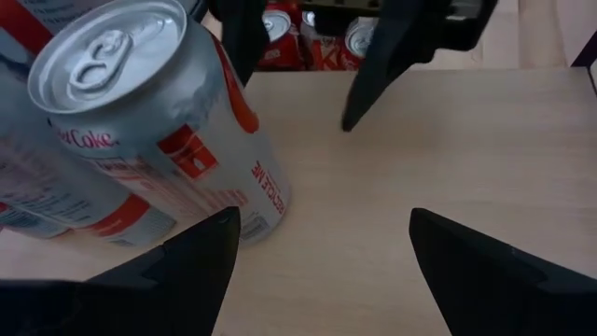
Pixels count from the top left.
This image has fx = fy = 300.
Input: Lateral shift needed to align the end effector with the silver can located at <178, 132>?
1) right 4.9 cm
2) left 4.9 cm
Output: 2
